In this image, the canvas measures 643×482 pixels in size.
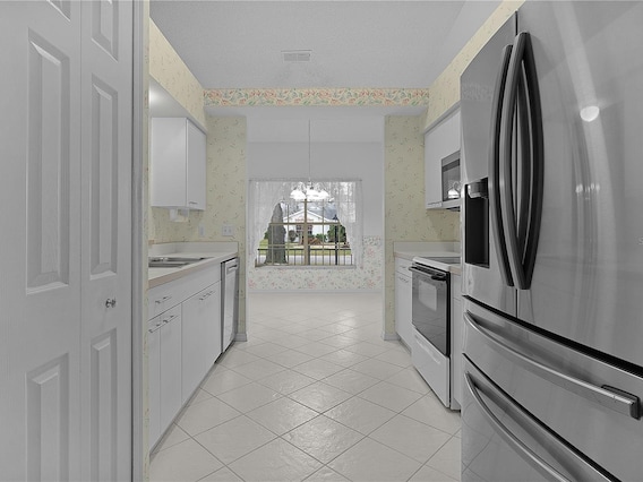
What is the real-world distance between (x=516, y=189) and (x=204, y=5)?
2347 mm

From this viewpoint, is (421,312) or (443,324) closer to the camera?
(443,324)

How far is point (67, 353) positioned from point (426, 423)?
1.95 m

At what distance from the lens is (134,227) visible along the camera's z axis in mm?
1377

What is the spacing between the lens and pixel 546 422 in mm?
886

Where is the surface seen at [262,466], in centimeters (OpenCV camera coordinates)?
(-28, 107, 185)

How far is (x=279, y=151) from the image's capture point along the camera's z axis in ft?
22.9

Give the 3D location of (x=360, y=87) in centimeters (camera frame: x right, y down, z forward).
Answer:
(38, -151, 385)

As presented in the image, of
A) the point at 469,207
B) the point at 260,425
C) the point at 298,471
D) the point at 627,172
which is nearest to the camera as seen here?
the point at 627,172

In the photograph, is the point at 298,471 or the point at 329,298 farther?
the point at 329,298

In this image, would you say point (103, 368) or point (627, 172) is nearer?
point (627, 172)

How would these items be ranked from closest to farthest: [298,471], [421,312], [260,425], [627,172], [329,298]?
[627,172]
[298,471]
[260,425]
[421,312]
[329,298]

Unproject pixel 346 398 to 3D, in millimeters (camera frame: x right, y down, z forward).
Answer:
(169, 1051, 2602)

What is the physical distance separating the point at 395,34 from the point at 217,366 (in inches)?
115

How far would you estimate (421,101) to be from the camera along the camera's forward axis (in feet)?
12.5

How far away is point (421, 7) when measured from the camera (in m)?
2.50

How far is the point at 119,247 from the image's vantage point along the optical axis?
4.22 feet

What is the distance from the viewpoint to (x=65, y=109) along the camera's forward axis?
100 cm

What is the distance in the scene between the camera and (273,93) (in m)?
3.80

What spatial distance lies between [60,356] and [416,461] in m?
1.65

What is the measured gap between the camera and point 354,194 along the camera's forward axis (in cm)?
704

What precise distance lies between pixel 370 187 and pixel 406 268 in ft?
12.1

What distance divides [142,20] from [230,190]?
262 centimetres
